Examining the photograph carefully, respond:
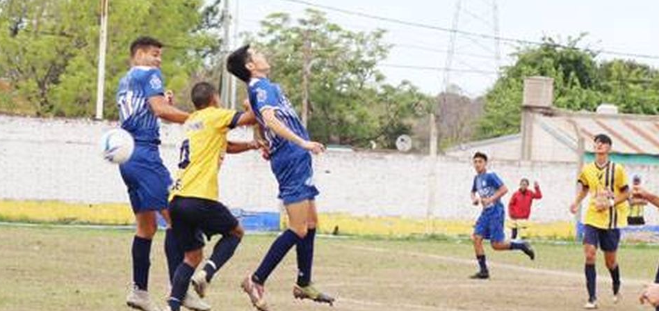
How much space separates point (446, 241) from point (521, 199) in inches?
254

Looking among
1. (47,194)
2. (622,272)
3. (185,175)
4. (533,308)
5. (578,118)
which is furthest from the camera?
(578,118)

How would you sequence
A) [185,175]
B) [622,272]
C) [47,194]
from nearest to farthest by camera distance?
[185,175] < [622,272] < [47,194]

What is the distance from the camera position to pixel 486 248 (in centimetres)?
3838

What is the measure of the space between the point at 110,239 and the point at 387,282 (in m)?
11.3

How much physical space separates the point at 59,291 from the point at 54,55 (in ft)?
171

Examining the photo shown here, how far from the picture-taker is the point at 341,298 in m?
20.5

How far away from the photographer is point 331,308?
18689 millimetres

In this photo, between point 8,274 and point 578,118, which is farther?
point 578,118

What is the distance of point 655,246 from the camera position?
43715 mm

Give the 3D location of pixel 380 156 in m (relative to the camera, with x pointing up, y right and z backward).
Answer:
(-0.04, 1.48, -47.88)

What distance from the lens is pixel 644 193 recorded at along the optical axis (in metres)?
13.2

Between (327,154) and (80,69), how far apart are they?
80.4 ft

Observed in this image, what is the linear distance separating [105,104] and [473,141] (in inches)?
681

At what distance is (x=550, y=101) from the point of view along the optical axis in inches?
2509

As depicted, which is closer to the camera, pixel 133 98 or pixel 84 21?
pixel 133 98

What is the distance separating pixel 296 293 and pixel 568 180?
112 feet

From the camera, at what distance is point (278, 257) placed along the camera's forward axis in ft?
48.2

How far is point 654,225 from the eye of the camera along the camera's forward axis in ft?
156

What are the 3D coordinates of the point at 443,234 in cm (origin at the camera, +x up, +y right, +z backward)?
(-214, 309, -4478)

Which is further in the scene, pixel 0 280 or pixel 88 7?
pixel 88 7

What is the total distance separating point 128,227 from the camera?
4189 cm

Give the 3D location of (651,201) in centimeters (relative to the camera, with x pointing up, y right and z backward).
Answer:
(-38, 268, -1385)
